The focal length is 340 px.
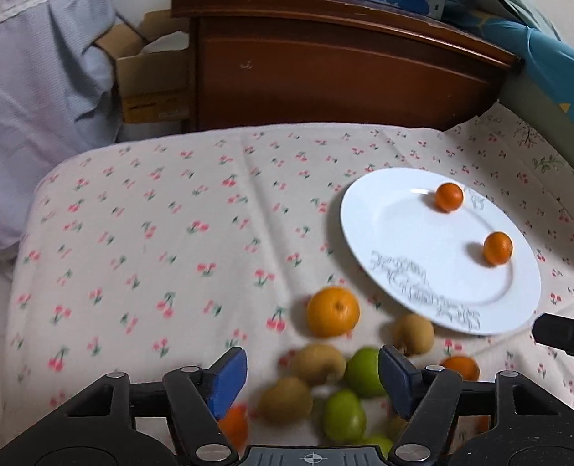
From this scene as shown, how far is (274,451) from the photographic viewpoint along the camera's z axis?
0.184ft

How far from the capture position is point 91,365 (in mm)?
180

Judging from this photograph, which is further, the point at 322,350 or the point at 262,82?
the point at 262,82

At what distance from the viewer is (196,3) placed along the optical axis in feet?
1.046

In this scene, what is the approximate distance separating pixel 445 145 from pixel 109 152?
436 millimetres

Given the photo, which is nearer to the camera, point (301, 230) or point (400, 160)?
point (301, 230)

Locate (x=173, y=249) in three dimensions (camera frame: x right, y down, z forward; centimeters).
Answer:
(-8.9, 1.2, 25.6)

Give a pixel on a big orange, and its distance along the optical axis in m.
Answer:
[333,311], 0.202 m

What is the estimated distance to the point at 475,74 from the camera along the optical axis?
0.412 metres

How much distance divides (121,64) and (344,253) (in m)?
0.482

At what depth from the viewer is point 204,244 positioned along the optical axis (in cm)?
26.4

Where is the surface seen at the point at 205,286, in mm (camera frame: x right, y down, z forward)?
(-58, 37, 235)

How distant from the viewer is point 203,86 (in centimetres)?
40.9

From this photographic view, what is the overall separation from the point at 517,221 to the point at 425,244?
172 millimetres

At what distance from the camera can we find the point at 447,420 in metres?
0.063

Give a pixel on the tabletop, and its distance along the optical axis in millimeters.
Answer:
(154, 230), 269 millimeters

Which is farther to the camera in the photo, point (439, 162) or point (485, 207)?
point (439, 162)

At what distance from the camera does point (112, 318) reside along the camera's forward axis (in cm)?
20.7

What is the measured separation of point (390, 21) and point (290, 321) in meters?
0.368
